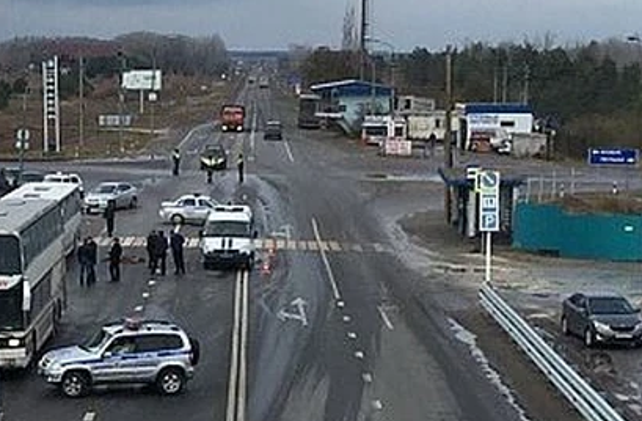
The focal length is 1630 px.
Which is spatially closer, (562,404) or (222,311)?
(562,404)

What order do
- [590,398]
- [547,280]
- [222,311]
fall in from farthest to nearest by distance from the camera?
[547,280] > [222,311] > [590,398]

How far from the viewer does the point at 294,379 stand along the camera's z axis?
3493 cm

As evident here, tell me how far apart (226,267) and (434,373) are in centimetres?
1921

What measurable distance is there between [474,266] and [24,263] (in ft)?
90.4

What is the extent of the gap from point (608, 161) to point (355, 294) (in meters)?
27.5

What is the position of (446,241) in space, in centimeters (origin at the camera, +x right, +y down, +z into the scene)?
(503, 125, 6635)

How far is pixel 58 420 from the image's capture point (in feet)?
99.4

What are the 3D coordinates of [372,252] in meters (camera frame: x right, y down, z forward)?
(1.95, 1.58, 62.13)

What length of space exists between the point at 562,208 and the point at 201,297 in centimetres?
2392

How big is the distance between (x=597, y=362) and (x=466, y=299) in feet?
38.1

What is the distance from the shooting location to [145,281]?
2050 inches

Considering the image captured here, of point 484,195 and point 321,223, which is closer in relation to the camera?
point 484,195

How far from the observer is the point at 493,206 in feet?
192

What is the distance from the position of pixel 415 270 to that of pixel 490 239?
13.5 feet

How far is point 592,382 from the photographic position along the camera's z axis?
36.0 m

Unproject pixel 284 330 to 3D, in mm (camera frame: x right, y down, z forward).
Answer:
(-927, 3098, 42162)

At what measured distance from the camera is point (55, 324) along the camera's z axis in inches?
1615

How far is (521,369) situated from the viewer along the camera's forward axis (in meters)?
37.5

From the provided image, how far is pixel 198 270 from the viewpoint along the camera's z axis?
55.1 metres

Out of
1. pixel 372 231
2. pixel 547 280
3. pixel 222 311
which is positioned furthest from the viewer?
pixel 372 231

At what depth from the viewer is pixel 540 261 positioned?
201 ft

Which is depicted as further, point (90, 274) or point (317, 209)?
point (317, 209)
